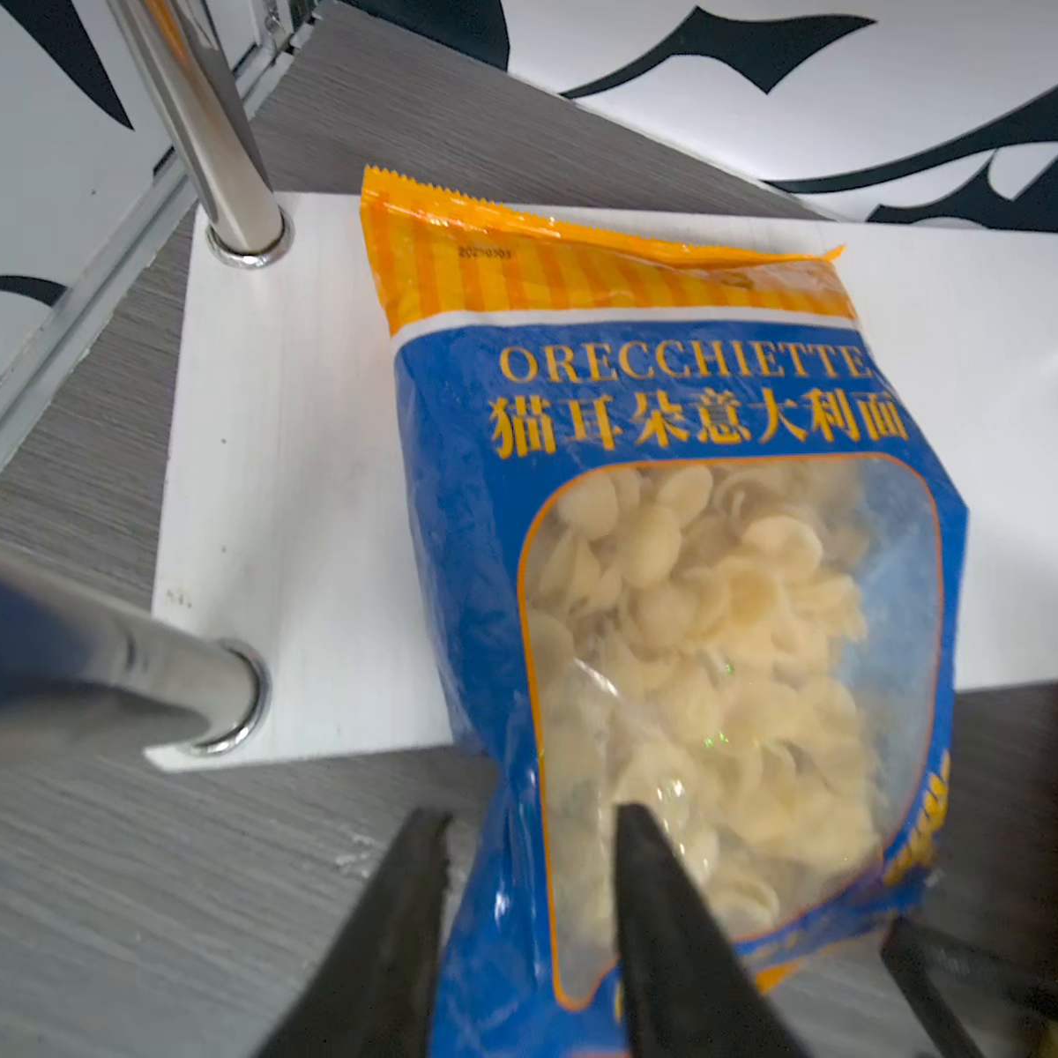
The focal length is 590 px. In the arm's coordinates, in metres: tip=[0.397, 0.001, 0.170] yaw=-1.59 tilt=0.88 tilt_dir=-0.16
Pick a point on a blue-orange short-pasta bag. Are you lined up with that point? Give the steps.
Blue-orange short-pasta bag: at (688, 516)
Going straight down, the gripper lands at: (483, 821)
Error right in the picture: about 0.055 m
Error up in the picture: about 0.072 m
Picture right, in the arm's axes = (cos(yaw), sin(yaw)) = (cos(-1.59), sin(-1.59)) = (-0.019, -1.000)
Picture up, in the arm's axes = (-sin(yaw), cos(yaw)) = (1.000, -0.019)
Move = error right * picture right + error up * picture up = 0.055 * (-0.019, -1.000) + 0.072 * (1.000, -0.019) = (0.071, -0.056) m
Target = tip + move = (0.397, 0.001) + (0.071, -0.056) = (0.468, -0.055) m
Distance to move = sqrt(0.071^2 + (-0.056)^2) = 0.090 m
Lined up (within 0.02 m)? 0.090 >= 0.02, so no
